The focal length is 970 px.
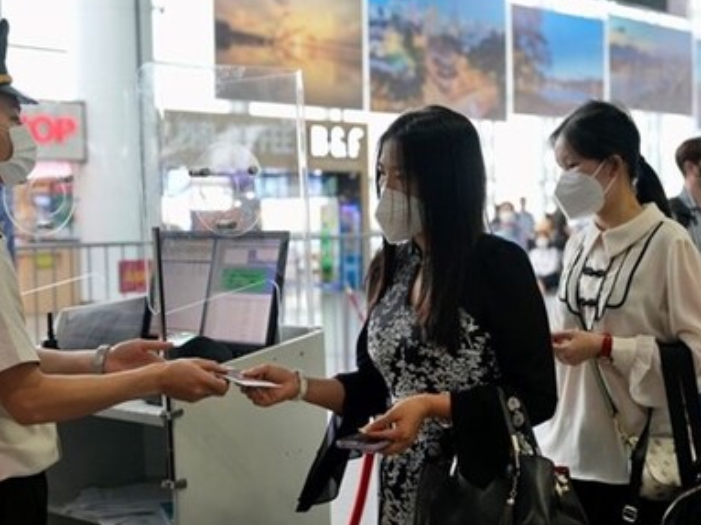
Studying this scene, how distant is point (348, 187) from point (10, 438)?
8.43 m

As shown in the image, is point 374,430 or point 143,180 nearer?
point 374,430

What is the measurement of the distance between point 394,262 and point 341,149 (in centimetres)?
769

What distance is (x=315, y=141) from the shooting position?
910 centimetres

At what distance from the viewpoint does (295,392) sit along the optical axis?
1.96 meters

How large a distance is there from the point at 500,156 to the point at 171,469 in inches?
434

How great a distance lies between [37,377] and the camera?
65.7 inches

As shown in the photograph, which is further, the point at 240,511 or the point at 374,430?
the point at 240,511

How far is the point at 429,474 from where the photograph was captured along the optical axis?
5.51 ft

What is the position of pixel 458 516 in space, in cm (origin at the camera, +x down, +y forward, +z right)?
(42, 162, 18)

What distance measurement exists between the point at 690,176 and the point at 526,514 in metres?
3.10

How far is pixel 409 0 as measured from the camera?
10.3m

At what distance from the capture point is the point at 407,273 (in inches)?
72.7

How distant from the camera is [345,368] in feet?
23.3

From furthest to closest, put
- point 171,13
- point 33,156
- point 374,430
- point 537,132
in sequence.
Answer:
point 537,132
point 171,13
point 33,156
point 374,430

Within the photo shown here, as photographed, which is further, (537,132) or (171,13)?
(537,132)

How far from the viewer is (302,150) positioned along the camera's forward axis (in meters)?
2.95

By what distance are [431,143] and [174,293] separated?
0.96 m

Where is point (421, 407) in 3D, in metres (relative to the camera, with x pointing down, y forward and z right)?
(0.24, 1.62, 0.12)

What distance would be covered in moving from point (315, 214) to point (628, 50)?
6405mm

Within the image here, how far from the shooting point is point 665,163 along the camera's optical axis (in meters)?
15.0

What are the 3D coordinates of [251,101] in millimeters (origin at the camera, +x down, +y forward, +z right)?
(-517, 3137, -316)

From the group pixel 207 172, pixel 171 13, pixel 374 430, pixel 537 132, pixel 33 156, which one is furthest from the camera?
pixel 537 132
